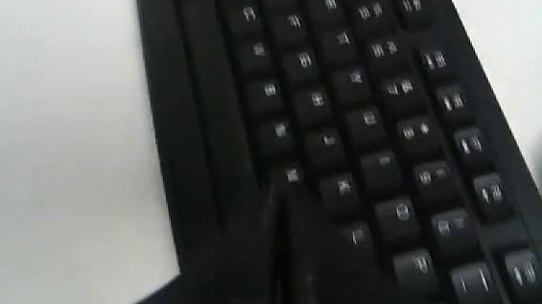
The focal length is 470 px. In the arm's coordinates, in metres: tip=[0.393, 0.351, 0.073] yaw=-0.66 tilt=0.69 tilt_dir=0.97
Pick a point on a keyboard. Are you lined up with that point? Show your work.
Keyboard: at (312, 61)
Where the gripper would land if lowered vertically: (282, 252)
Error right in the picture: about 0.012 m
Error up in the picture: about 0.080 m
Picture right, in the arm's axes = (cos(yaw), sin(yaw)) = (cos(-0.66), sin(-0.66)) = (0.790, -0.613)
Picture up, in the arm's axes = (-sin(yaw), cos(yaw)) = (0.613, 0.790)
Move = error right * picture right + error up * picture up = 0.012 * (0.790, -0.613) + 0.080 * (0.613, 0.790) = (0.059, 0.056) m
Goal = tip + move = (0.393, 0.351) + (0.059, 0.056) = (0.452, 0.407) m
Length of the move = sqrt(0.059^2 + 0.056^2) = 0.081 m
Lined up (within 0.02 m)? 0.081 >= 0.02, so no
